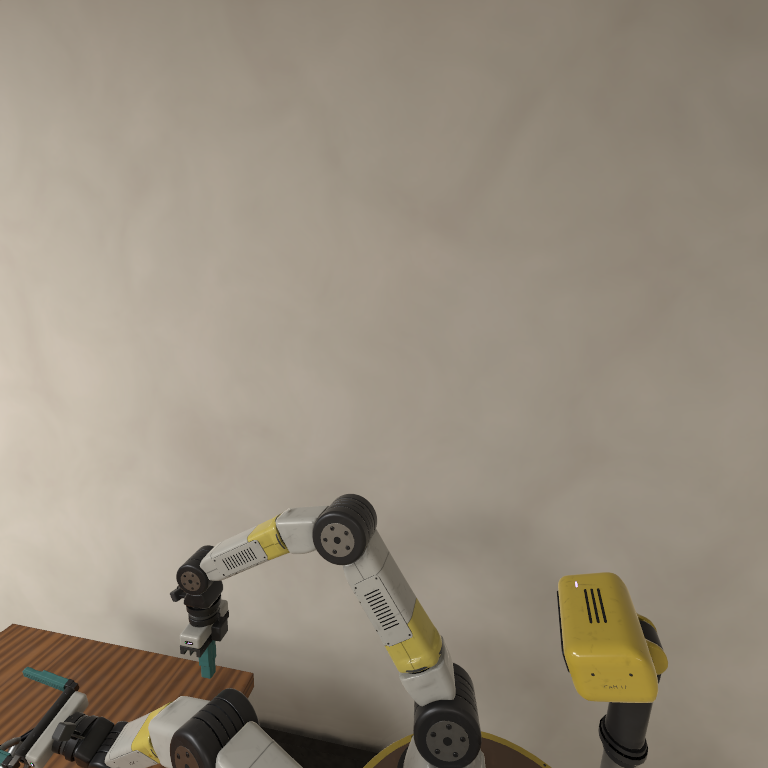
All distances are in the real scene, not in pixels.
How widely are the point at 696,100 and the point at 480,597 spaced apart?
153.8cm

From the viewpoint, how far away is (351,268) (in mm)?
1199

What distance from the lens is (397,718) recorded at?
1518 millimetres

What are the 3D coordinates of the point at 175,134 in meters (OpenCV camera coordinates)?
(-0.636, -0.761, 1.207)

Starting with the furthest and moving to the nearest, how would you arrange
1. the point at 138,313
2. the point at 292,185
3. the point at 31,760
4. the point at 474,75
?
1. the point at 138,313
2. the point at 292,185
3. the point at 474,75
4. the point at 31,760

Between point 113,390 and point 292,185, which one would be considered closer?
point 292,185

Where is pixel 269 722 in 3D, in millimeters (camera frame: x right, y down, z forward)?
(-473, 1399, 1636)

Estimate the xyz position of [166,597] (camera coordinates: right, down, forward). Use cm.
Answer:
(-87.5, 85.9, 159.3)

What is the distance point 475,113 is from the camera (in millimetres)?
1059

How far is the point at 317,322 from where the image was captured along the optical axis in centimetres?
125.2

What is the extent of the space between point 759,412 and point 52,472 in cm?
240.3

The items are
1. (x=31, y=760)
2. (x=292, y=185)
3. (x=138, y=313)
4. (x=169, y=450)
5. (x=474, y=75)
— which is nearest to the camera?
(x=31, y=760)

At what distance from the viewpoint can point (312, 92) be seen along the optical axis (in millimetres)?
1117

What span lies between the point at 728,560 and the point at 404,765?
3.598 feet

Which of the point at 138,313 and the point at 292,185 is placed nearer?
the point at 292,185

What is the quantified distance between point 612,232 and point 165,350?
142.9 centimetres

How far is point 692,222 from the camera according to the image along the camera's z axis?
1.025m

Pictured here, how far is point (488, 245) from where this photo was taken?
112.0 cm

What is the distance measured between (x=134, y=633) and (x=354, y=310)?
65.13 inches

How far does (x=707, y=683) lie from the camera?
127.5 cm

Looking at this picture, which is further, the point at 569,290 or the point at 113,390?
the point at 113,390

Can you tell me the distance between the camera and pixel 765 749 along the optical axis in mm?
1288

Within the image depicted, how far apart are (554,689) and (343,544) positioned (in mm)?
1220
